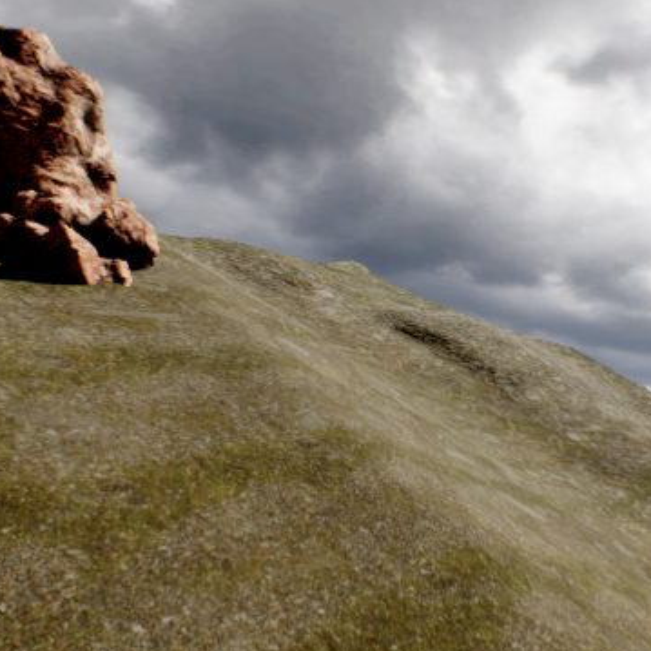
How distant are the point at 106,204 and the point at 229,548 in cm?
1224

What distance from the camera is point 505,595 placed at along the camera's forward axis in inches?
300

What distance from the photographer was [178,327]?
41.1ft

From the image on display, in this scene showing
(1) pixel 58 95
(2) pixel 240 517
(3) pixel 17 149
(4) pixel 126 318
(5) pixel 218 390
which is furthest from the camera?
(1) pixel 58 95

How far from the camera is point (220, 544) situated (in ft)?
24.5

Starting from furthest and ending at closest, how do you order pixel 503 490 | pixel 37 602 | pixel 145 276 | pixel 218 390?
pixel 145 276 → pixel 503 490 → pixel 218 390 → pixel 37 602

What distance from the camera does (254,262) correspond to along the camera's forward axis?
42.6m

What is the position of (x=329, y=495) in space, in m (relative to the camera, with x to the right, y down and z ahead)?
(0.14, 2.45, 8.72)

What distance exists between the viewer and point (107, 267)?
13877 mm

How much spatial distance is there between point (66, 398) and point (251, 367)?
3.39 metres

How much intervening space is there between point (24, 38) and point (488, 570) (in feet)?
61.7

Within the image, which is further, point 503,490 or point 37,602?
point 503,490

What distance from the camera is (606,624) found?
8.53m

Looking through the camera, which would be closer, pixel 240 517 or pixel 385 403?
pixel 240 517

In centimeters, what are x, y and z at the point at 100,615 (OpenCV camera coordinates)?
(-208, 278, 632)

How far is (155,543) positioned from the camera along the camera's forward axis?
7.26 meters

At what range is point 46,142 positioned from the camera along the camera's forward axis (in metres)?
16.3

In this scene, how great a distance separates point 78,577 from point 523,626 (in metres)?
5.11

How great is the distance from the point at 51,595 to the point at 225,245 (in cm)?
4118

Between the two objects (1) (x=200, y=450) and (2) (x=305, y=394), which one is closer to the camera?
(1) (x=200, y=450)

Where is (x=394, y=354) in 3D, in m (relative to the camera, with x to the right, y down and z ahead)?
(3.90, 1.51, 31.05)

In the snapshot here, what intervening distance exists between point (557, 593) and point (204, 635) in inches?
208

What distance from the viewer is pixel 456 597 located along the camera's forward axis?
7.46 m
